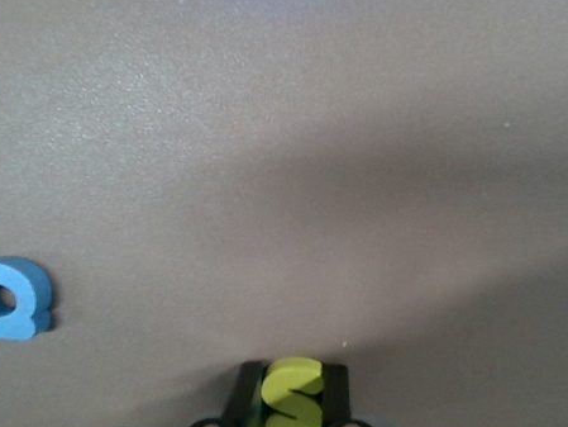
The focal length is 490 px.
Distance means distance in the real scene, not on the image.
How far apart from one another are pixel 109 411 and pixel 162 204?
0.071 meters

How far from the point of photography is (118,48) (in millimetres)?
148

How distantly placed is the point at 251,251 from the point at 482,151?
0.077m

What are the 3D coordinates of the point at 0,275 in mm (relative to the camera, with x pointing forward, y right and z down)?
(151, -83, 18)

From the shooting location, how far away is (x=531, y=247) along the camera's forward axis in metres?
0.145

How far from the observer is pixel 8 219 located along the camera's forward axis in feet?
0.520

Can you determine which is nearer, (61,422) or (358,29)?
(358,29)

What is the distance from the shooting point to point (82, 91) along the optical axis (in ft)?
0.496

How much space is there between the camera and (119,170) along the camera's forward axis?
15.3 cm

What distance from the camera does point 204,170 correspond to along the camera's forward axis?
15.1 centimetres

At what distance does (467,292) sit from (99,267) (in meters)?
0.116

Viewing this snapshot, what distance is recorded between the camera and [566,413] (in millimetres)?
151

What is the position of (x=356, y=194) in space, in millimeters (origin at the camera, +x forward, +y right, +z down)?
(148, 22, -6)

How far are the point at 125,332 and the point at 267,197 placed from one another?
0.063m

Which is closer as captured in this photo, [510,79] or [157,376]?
[510,79]

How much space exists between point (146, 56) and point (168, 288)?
0.070m

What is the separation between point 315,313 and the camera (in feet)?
0.506

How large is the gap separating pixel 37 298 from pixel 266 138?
0.274 ft

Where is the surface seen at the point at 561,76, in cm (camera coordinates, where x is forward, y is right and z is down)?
(13.8, 8.2, -4.1)

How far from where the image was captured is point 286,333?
15.6 cm
